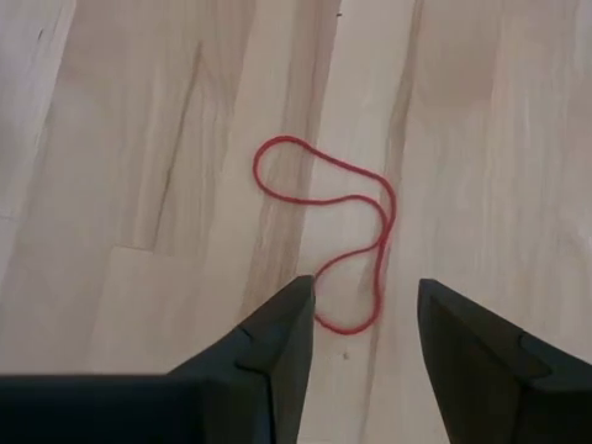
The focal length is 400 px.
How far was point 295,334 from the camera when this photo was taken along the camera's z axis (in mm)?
73

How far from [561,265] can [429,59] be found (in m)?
0.136

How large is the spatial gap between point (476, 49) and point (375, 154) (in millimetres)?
88

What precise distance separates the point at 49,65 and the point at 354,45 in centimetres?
16.3

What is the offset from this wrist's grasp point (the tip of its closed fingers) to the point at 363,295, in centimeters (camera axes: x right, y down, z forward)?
(1.4, 1.9, 9.8)

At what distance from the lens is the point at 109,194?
21.4cm

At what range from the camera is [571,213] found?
209mm

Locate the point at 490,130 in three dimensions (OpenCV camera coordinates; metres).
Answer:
(0.109, -0.052, 0.216)

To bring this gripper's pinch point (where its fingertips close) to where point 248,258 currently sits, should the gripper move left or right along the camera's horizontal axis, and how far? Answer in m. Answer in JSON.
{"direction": "left", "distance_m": 0.044}

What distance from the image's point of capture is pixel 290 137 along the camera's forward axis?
21.6 cm

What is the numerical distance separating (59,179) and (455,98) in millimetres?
215

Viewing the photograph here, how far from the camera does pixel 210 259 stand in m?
0.209

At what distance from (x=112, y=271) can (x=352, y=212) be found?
124 millimetres

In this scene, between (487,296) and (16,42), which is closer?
(487,296)

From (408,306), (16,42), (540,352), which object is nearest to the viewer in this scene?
(540,352)

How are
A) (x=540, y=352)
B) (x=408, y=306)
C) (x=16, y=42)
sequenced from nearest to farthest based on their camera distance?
(x=540, y=352), (x=408, y=306), (x=16, y=42)

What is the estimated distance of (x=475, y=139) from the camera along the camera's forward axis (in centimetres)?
21.5

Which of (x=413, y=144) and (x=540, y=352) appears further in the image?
(x=413, y=144)

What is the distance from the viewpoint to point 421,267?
207mm

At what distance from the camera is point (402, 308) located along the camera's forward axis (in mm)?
204

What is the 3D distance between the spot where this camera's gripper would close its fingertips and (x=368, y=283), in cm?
10.1

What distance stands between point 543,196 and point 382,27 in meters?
0.131

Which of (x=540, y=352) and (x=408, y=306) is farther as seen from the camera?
(x=408, y=306)

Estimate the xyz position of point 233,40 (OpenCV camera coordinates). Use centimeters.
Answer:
(-3.4, -10.0, 22.4)

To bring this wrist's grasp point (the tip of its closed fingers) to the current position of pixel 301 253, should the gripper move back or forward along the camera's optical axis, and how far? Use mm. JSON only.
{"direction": "forward", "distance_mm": 101}

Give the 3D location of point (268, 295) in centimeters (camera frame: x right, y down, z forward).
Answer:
(-1.4, 3.7, 20.6)

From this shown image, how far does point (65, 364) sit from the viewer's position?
20.3 centimetres
